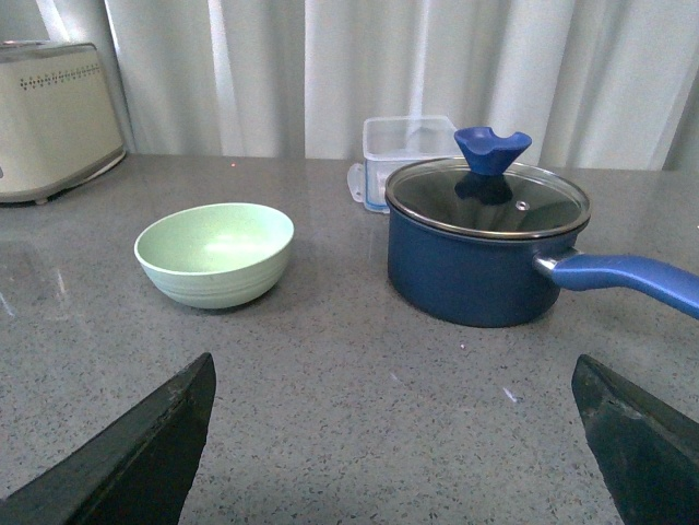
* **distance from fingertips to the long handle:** 223 mm
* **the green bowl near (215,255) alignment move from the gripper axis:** 142 mm left, 135 mm down
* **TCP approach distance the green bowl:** 303 mm
